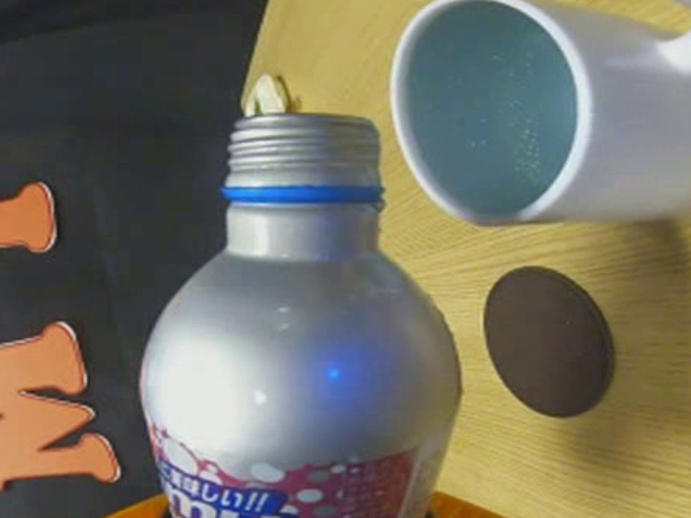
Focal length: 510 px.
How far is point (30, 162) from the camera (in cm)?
66.4
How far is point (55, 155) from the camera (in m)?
0.670
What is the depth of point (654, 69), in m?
0.067
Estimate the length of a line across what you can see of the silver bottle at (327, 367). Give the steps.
Actual size ≈ 6.1 cm
Opposite edges: (146, 415), (449, 336)
Size in pixels = √((449 − 146)² + (415 − 336)²) = 313 px
